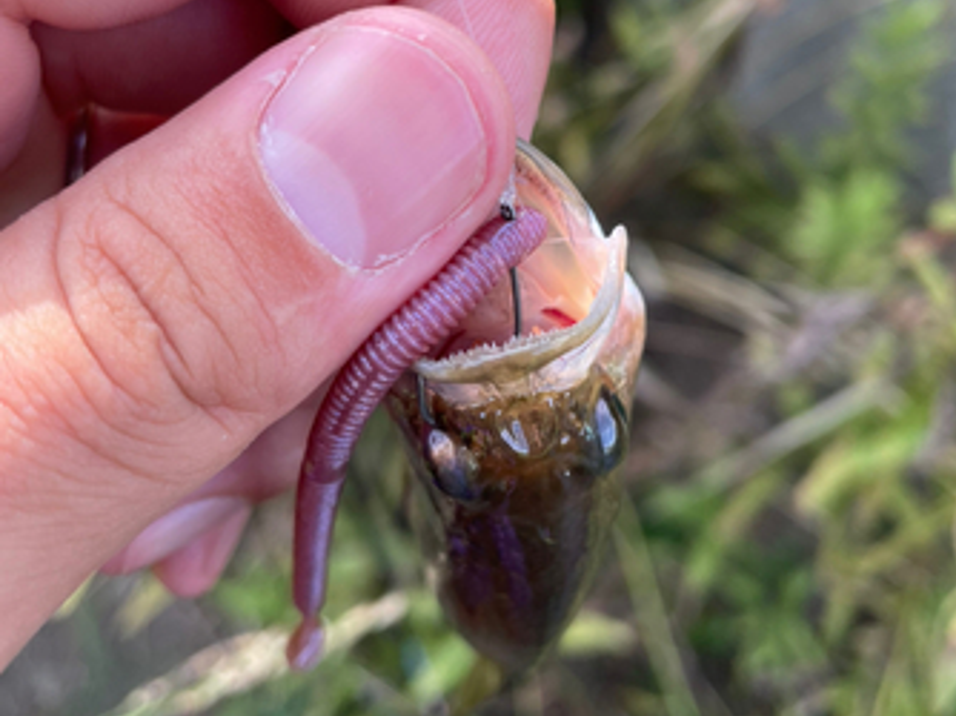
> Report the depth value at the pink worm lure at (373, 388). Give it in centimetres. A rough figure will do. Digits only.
10
